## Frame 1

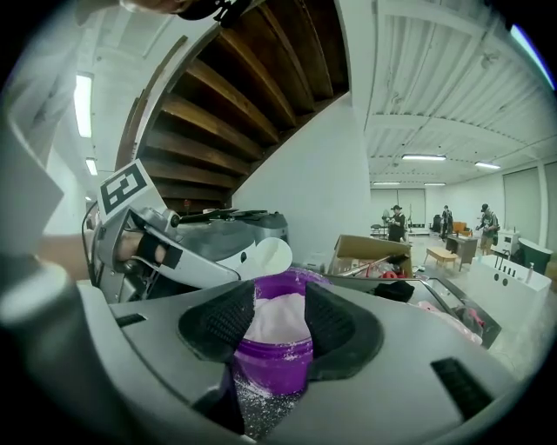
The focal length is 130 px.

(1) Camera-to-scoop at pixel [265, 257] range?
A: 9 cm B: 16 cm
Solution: B
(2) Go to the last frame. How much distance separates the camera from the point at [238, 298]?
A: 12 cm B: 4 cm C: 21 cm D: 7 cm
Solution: D
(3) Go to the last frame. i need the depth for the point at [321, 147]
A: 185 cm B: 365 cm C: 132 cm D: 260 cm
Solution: C
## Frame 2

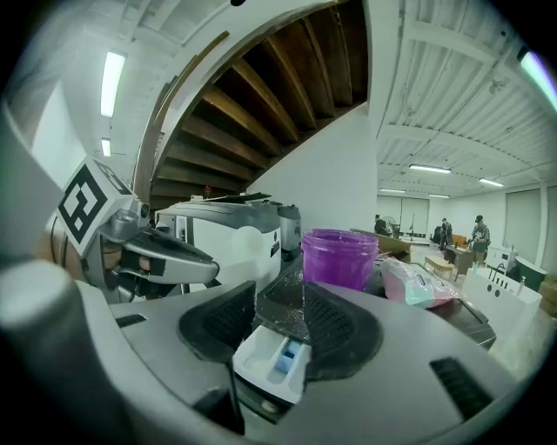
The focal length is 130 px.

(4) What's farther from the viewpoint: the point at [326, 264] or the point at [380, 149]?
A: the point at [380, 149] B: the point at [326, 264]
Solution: A
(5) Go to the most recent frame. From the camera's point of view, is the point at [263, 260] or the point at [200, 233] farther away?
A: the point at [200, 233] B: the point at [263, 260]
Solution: B
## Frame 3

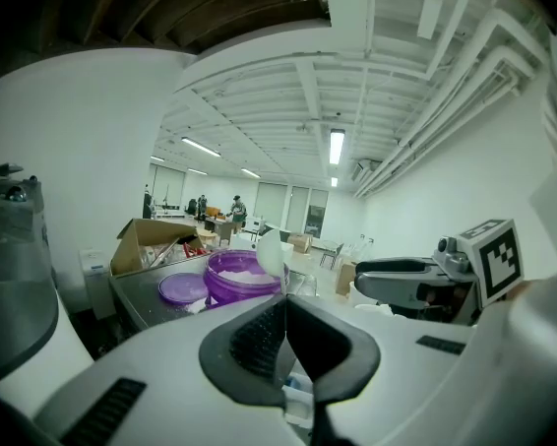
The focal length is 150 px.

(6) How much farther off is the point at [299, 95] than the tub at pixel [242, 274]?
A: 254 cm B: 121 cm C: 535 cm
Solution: B
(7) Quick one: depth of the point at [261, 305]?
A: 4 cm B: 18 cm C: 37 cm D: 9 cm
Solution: D
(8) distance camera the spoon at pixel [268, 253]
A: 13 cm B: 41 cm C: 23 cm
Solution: A
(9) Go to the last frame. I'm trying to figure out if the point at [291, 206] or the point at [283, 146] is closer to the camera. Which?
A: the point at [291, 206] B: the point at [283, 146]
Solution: B
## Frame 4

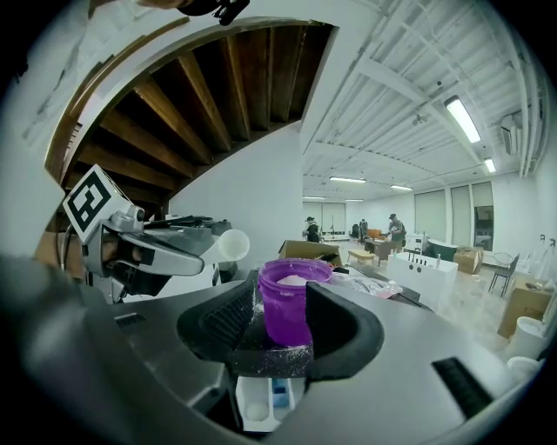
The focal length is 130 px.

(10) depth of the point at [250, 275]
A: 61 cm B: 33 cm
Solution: A
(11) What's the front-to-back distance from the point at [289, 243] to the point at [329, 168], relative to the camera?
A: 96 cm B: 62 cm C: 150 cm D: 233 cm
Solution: D
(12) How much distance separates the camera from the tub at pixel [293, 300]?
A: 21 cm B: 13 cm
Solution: A
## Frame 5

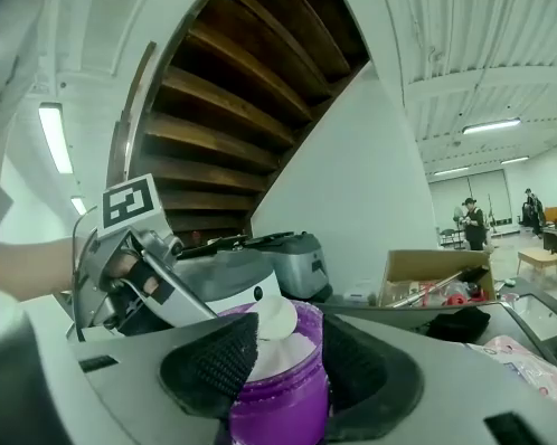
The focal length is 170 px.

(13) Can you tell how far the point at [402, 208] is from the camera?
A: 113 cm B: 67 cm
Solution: A
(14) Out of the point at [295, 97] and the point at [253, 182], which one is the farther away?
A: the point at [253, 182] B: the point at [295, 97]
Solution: A
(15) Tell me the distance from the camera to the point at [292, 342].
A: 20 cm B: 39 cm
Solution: A
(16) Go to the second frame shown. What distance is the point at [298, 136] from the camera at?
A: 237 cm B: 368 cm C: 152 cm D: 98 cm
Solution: C
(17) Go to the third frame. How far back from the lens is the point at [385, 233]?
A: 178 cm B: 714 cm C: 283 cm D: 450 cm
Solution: C
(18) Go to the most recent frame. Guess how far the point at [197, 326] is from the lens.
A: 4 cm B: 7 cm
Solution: B
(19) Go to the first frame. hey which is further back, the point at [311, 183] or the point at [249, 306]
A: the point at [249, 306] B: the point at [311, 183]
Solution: B
